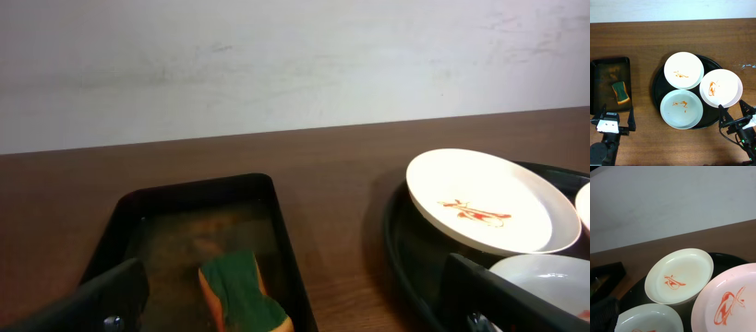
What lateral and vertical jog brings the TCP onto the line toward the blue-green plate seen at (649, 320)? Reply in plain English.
Move 0.084 meters left and 0.194 meters down to align with the blue-green plate seen at (649, 320).
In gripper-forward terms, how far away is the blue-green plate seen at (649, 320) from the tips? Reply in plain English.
Still 0.147 meters.
